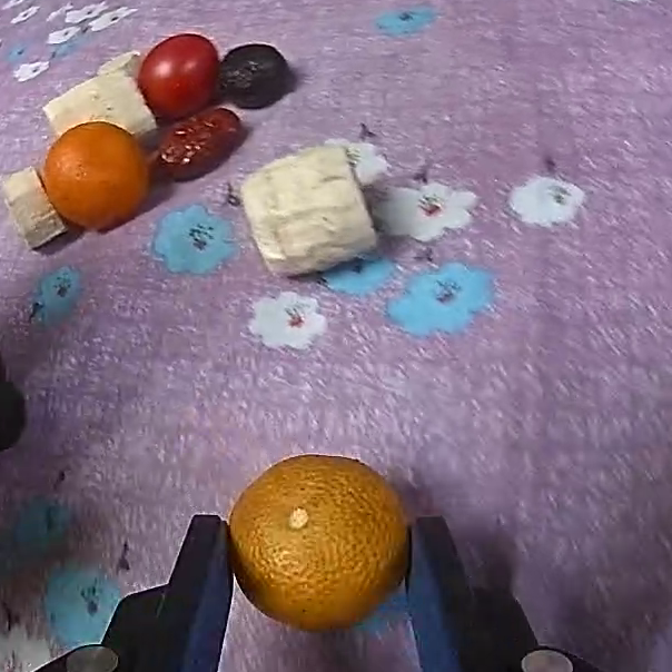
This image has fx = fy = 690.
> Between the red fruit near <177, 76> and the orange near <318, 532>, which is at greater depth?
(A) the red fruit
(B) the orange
A
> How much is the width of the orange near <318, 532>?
0.030m.
